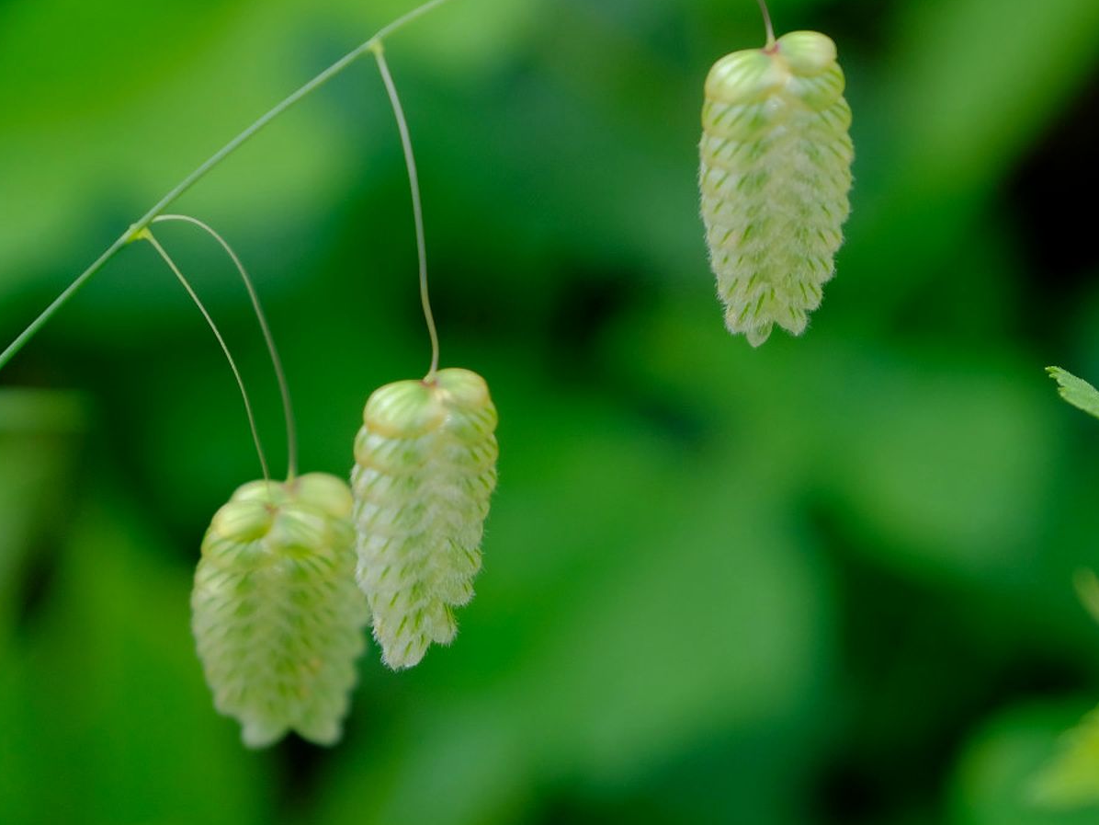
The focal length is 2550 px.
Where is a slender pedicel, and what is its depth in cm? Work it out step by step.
Position in the image: (264, 331)
Edges: (190, 215), (297, 475)
Size in the image = √((297 - 190)² + (475 - 215)²) = 281 px
Physical size ≈ 1.5 cm
Depth = focal length × physical size / size in the image = 2550 × 1.5 / 281 = 13.6 cm
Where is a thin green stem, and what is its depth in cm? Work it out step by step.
Position in the image: (414, 200)
Edges: (378, 42), (436, 373)
Size in the image = √((436 - 378)² + (373 - 42)²) = 336 px
Physical size ≈ 1.7 cm
Depth = focal length × physical size / size in the image = 2550 × 1.7 / 336 = 12.9 cm
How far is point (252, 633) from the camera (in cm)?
13.8
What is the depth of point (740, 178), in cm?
13.1
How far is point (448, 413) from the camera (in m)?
0.132
